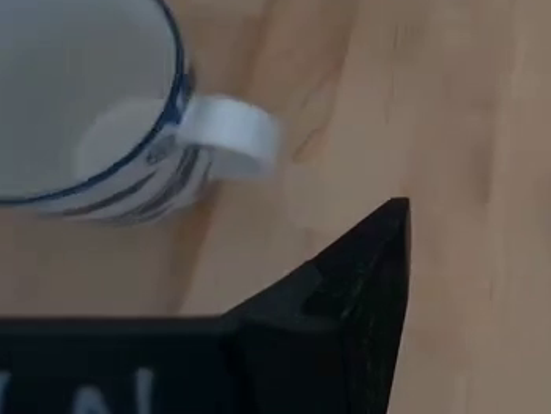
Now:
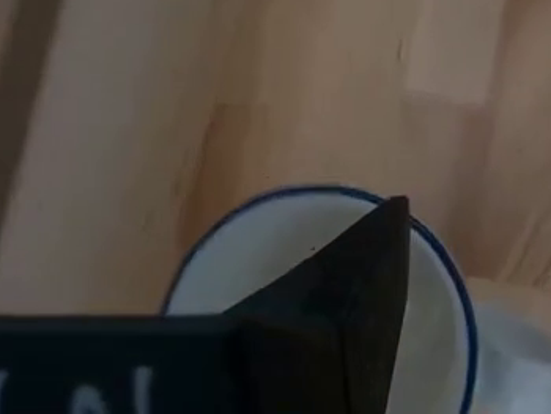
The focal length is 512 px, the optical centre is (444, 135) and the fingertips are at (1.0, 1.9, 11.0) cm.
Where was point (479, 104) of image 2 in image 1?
[256, 15]
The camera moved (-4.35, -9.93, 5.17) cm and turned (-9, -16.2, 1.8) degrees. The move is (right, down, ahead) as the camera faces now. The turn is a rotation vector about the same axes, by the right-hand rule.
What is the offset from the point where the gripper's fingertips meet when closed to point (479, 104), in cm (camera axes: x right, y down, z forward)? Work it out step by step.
Match in image 1: (256, 15)
Lens distortion: small
With the camera's turn undone = (256, 15) rotated by (9, 16.2, -1.8) degrees = (399, -60)
Shift in y = -60 - 104 = -164 px
Pixels from centre = -60 - 135 = -195 px
Depth = (focal length * move down - pixels from centre * move ahead) / shift = (512 * (-9.93) - (-195) * 5.17) / (-164) = (-5084.16 - (-1008.15)) / (-164) = -4076.01 / (-164) = 24.9 cm
Right of the camera = (x - centre x) * depth / focal length = (479 - 444) * 24.9 / 512 = 1.7 cm
Down from the camera = (y - centre y) * depth / focal length = (104 - 135) * 24.9 / 512 = -1.5 cm
From the fingertips = (right, down, depth) - fingertips = (1.7, -1.5, 24.9) - (1.0, 1.9, 11.0) = (0.7, -3.4, 13.9) cm
Is that point where the fingertips would close? no
